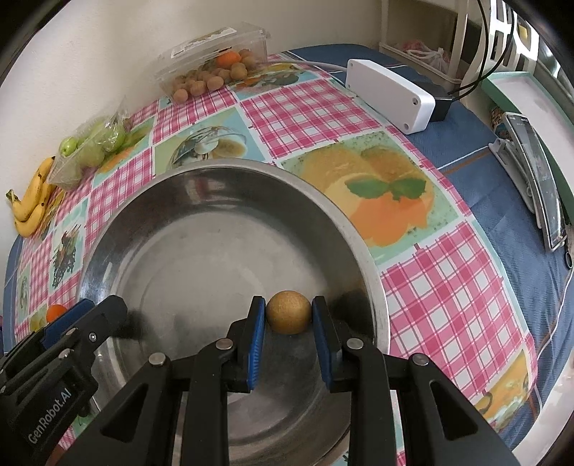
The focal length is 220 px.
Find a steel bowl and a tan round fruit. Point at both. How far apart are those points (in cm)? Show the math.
Steel bowl: at (216, 233), depth ≈ 16.0 cm
Tan round fruit: at (287, 311), depth ≈ 11.0 cm
Offset in the image plane ≈ 6.8 cm
Depth offset = 16.0 − 11.0 = 5.0 cm
Distance = √(offset in the image plane² + depth offset²) = √(6.8² + 5.0²) = 8.4 cm
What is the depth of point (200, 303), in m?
0.142
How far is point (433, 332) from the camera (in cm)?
11.1
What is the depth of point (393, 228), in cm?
14.4
